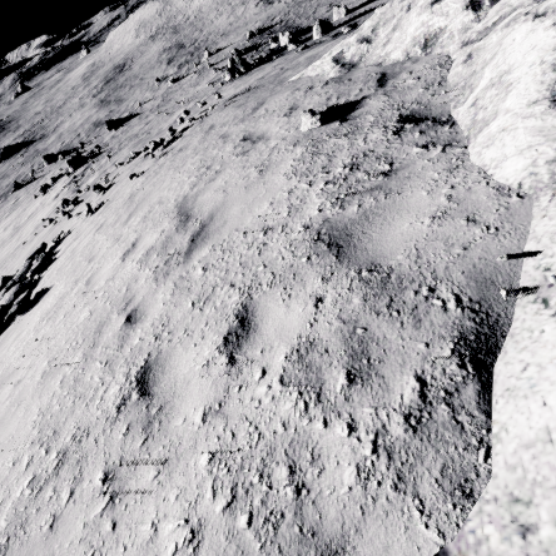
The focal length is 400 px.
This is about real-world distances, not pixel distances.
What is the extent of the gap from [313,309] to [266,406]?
818mm

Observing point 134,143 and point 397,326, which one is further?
point 134,143

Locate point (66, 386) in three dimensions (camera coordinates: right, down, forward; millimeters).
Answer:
(-2412, 1226, 4501)

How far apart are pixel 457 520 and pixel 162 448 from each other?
202 cm

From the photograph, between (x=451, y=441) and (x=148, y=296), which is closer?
(x=451, y=441)

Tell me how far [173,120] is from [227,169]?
21.2 m

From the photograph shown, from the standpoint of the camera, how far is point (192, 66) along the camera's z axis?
54378mm

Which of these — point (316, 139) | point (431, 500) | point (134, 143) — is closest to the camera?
point (431, 500)

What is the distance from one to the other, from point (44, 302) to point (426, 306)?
326 inches

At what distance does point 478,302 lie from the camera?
2.42 meters

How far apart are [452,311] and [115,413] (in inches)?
115

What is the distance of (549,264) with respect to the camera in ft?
7.56

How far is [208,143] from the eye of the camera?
975 cm

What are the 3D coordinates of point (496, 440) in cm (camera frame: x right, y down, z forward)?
(97, 72, 187)

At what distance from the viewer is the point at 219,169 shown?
736 centimetres

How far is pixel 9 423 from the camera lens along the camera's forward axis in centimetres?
466

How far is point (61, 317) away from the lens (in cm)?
653

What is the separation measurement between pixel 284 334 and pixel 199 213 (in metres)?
3.62

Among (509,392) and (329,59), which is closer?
(509,392)

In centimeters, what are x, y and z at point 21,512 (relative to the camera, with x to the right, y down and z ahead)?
(-215, 196, 333)

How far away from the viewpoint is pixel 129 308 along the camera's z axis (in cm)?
506

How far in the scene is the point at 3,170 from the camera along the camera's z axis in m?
64.2

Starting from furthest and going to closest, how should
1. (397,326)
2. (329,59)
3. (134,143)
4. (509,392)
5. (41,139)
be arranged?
(41,139)
(134,143)
(329,59)
(397,326)
(509,392)
